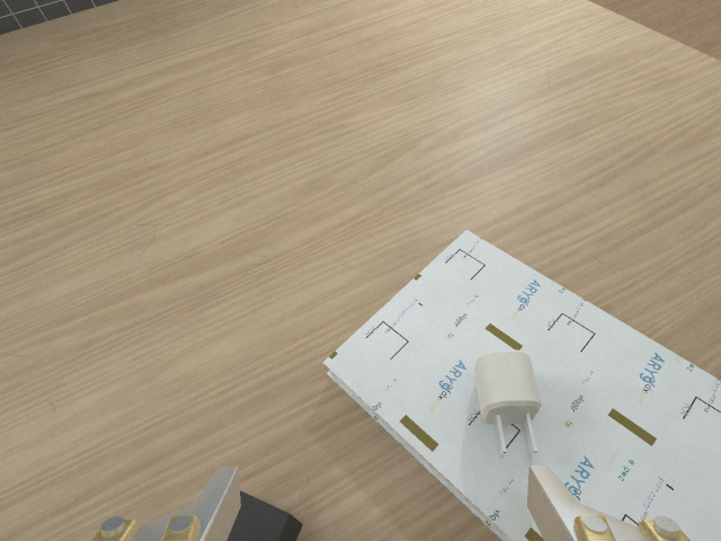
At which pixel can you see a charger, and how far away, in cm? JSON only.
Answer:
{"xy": [507, 392], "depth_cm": 19.4}

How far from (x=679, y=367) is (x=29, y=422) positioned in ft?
1.12

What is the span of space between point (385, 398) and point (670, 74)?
38.2cm

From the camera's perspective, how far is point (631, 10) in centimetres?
208.7

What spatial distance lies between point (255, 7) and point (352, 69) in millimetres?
199

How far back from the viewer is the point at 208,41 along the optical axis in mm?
503

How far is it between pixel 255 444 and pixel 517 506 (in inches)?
5.01

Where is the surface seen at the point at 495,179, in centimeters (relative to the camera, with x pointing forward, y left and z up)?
(33.2, -9.9, 6.7)

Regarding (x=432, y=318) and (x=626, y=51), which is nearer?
(x=432, y=318)

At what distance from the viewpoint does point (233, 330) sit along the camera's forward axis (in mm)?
274

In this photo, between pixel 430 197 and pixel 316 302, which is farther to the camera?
pixel 430 197

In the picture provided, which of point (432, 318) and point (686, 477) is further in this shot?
point (432, 318)

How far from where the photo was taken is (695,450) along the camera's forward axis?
199 mm

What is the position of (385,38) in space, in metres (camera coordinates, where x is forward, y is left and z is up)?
(0.471, -0.026, 0.241)

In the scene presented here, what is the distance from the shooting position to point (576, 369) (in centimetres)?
22.5

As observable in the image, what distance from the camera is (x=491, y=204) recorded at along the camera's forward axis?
1.041 feet

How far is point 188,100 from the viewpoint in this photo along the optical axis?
0.43 m

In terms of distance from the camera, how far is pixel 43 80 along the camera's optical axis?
482 mm

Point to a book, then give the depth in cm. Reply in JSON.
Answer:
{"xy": [590, 383], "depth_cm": 22.0}
